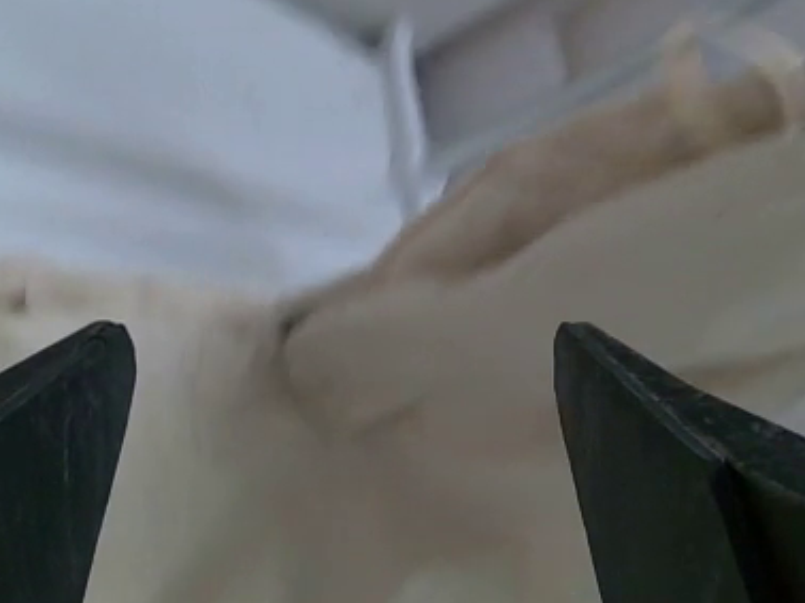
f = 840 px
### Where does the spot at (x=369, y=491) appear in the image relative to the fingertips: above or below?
below

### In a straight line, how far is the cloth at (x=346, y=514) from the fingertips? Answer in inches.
14.7

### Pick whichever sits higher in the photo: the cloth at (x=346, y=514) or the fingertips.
the fingertips

